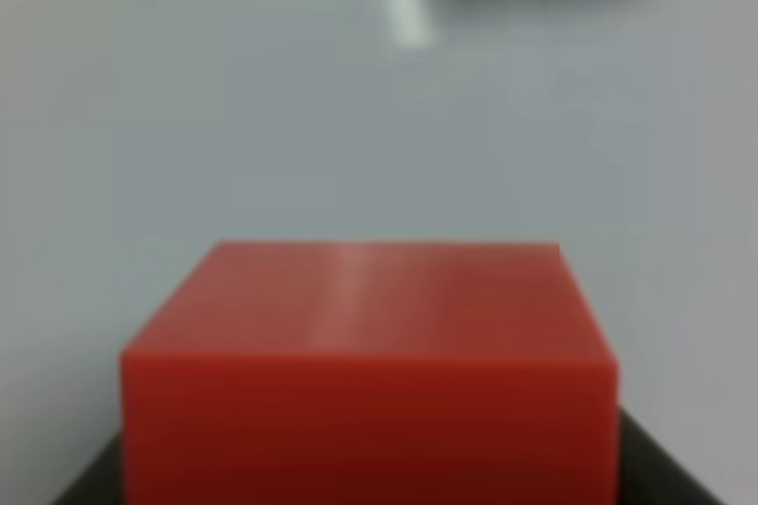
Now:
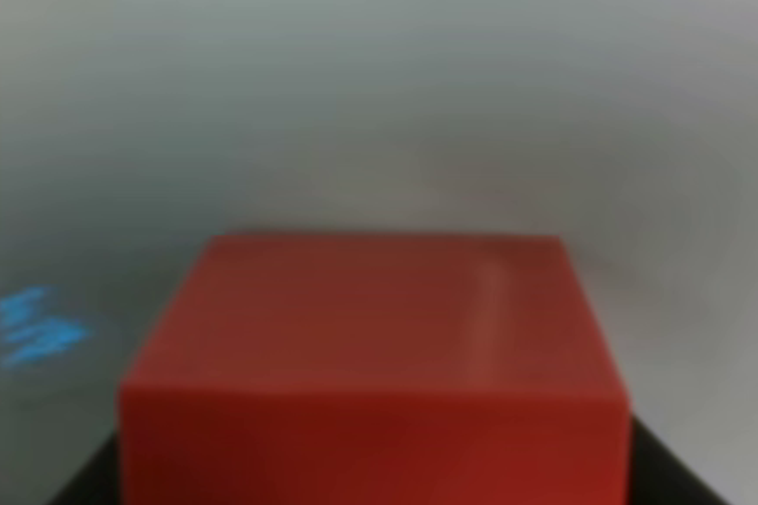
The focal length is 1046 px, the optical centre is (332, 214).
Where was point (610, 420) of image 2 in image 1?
moved
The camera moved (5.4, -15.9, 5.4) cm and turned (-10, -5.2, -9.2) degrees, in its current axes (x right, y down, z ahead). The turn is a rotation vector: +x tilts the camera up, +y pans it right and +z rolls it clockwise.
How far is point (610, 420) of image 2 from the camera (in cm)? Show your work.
Same point in image 1: it moved, so can't triangulate
Estimated depth ~ 25.2 cm
